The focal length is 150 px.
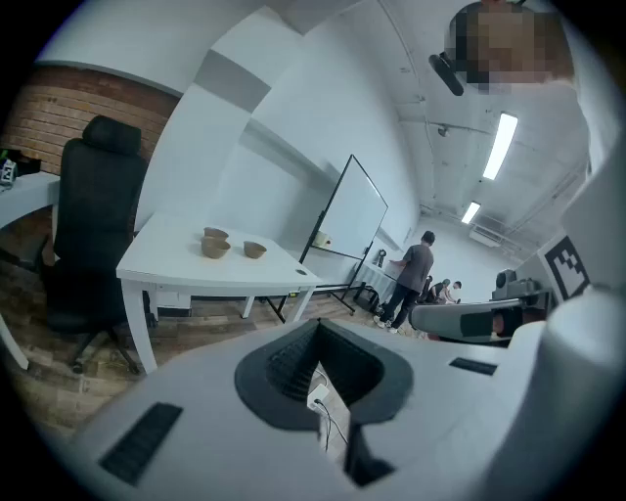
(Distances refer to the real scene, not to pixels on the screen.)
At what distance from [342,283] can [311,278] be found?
207.2 centimetres

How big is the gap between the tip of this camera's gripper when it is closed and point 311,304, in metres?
1.888

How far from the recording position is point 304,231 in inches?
61.58

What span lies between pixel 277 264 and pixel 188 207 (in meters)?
0.607

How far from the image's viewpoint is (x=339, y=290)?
2.700 meters

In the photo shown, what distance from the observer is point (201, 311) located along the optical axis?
3.159 feet

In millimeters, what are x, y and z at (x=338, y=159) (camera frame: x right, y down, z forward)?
(232, -844, 1254)

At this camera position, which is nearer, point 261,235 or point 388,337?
point 388,337

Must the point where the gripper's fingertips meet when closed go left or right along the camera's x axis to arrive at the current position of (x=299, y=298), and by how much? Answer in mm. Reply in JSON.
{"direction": "left", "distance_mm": 87}

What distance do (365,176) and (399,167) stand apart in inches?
55.42

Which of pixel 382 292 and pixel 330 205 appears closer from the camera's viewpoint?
pixel 330 205

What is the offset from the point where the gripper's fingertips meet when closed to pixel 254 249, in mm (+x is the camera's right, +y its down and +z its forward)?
(-299, -51, 583)

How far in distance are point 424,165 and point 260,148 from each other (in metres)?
3.138

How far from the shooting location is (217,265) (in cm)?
44.4

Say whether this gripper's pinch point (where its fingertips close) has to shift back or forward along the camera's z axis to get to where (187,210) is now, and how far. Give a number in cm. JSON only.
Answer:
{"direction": "forward", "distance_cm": 55.3}

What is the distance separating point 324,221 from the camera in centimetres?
123.5

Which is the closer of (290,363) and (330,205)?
(290,363)

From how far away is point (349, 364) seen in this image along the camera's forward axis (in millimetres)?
73

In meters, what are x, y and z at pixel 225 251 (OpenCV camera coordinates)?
(-0.320, 0.012, 0.485)

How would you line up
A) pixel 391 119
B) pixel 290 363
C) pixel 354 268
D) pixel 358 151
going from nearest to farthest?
pixel 290 363 < pixel 358 151 < pixel 391 119 < pixel 354 268

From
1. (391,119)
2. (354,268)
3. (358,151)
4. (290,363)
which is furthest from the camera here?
(354,268)

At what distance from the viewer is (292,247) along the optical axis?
1.548 metres

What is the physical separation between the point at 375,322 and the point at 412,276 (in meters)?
0.963

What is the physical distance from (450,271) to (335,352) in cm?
570.9

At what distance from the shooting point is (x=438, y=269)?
3980mm

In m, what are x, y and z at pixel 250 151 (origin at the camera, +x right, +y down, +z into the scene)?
(-0.452, -0.697, 0.895)

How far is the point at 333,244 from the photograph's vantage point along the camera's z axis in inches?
57.07
